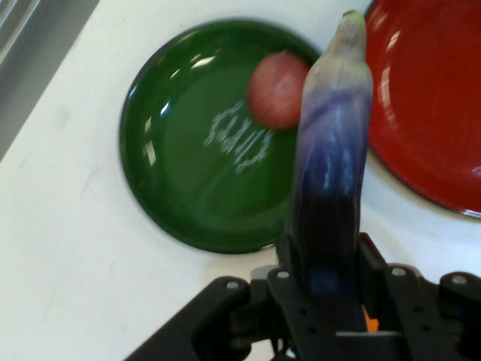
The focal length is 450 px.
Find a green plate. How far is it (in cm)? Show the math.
Position in the image: (187, 173)
Endpoints: (188, 244), (232, 19)
Size in the image = sqrt((232 - 188)**2 + (244 - 19)**2) = 229 px
True size ~ 21.8 cm
Distance from the camera = focal length * true size / size in the image = 450 * 21.8 / 229 = 42.8 cm
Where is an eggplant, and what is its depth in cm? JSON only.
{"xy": [331, 158], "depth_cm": 16.0}
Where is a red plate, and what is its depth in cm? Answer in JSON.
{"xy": [428, 105], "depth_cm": 40.2}
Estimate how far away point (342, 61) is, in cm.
16.4
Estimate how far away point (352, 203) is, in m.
0.162
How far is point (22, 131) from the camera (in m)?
0.513
